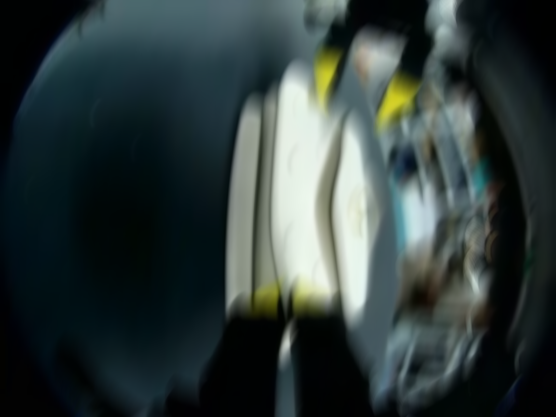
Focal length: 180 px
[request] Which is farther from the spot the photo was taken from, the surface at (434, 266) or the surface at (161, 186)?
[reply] The surface at (434, 266), I'd say.
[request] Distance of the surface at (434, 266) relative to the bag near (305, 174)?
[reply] They're about 444.7 centimetres apart.
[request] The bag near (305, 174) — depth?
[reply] It's 12.2 centimetres away.
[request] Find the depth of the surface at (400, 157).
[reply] 246.5 centimetres.
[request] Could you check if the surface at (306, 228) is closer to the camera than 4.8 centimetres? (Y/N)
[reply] N
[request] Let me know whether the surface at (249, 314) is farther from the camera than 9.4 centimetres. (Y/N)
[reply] N
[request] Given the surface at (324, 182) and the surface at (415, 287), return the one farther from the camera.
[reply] It would be the surface at (415, 287).
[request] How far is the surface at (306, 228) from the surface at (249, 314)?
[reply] I get 6.5 centimetres.
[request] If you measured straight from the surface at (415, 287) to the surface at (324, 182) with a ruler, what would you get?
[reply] 485.0 centimetres
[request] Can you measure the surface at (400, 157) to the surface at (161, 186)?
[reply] ~317.5 centimetres
